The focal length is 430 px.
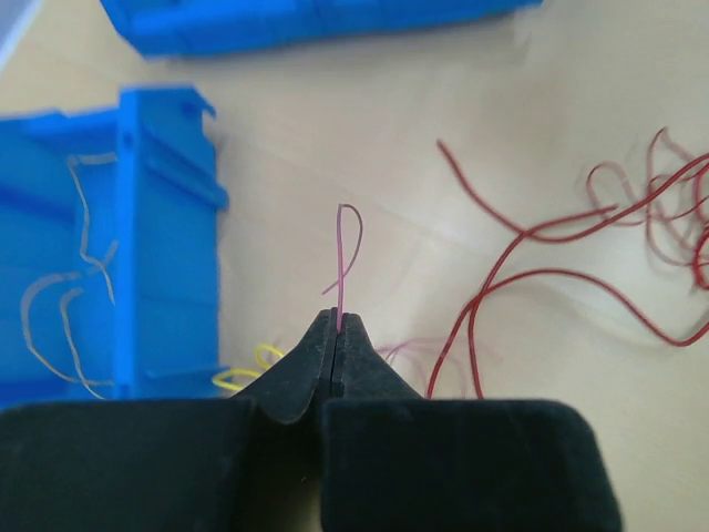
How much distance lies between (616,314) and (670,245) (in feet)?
0.187

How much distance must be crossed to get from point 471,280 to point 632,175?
0.422ft

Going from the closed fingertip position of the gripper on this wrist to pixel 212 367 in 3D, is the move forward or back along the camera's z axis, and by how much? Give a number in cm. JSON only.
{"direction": "forward", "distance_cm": 13.7}

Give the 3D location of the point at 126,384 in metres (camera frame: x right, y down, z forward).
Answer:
(-0.115, 0.055, 0.213)

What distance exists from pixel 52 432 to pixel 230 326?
30.5 cm

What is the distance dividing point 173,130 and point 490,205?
21.8 cm

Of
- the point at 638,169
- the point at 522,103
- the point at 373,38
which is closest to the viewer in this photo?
the point at 638,169

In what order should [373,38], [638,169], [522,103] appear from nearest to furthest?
1. [638,169]
2. [522,103]
3. [373,38]

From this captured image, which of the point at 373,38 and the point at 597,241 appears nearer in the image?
the point at 597,241

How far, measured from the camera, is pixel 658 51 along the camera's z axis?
298 mm

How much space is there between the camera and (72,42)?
396 mm

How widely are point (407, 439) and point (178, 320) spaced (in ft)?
0.869

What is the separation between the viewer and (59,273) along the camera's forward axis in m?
0.339

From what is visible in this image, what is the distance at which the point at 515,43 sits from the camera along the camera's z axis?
0.318 meters

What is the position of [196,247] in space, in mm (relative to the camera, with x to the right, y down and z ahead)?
(-112, -17, 301)

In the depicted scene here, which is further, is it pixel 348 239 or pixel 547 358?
pixel 348 239

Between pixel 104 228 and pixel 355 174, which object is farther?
pixel 104 228

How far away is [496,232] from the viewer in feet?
0.987

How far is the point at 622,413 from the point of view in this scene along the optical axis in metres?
0.270

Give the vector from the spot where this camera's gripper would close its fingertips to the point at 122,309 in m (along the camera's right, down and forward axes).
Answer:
(-0.114, 0.003, 0.070)

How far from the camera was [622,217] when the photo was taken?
28.6 cm

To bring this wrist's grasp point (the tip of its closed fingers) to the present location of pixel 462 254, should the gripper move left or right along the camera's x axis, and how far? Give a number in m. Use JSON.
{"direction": "right", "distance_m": 0.079}

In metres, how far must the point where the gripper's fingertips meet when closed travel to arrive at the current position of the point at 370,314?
0.161

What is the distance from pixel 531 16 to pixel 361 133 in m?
0.152

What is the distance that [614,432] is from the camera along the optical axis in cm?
27.0

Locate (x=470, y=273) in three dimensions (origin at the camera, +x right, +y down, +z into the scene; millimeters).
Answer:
(78, 1, 300)

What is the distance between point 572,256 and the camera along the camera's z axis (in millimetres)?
289
